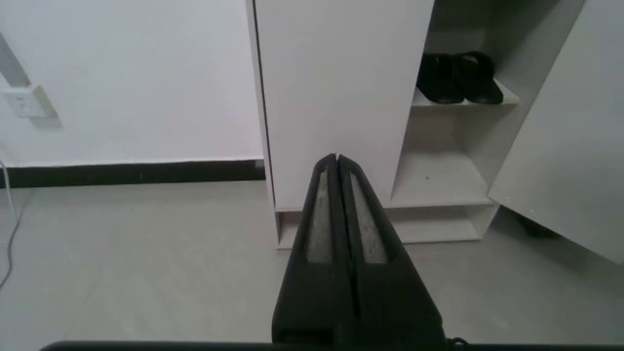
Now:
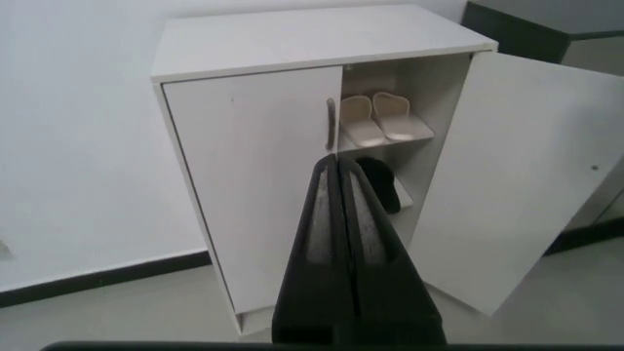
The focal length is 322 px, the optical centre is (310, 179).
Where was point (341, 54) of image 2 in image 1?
out of view
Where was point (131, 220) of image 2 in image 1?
[177, 101]
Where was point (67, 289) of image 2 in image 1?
[107, 179]
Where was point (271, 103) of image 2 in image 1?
out of view
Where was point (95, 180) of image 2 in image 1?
[144, 37]
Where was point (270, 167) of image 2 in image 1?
out of view
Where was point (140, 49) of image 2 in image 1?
out of view
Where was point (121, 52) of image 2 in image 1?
out of view
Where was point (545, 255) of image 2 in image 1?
out of view
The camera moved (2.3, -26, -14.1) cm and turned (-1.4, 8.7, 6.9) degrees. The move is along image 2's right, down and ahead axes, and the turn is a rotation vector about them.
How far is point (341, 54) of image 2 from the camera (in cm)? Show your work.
In image 1: out of view, so can't triangulate
Depth by eye ≈ 41.9 cm
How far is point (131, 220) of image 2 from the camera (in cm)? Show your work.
In image 1: (177, 101)
Lens distortion: small
With the camera's turn undone = (177, 101) rotated by (1.4, -8.7, -6.9) degrees = (104, 107)
Disparity in y = 107 - 220 = -113 px
Pixels from centre = 107 - 179 = -72 px
Depth = (focal length × move down - pixels from centre × move ahead) / disparity = (322 × (-26) - (-72) × (-14.1)) / (-113) = (-8372 - 1015.2) / (-113) = -9387.2 / (-113) = 83.1 cm
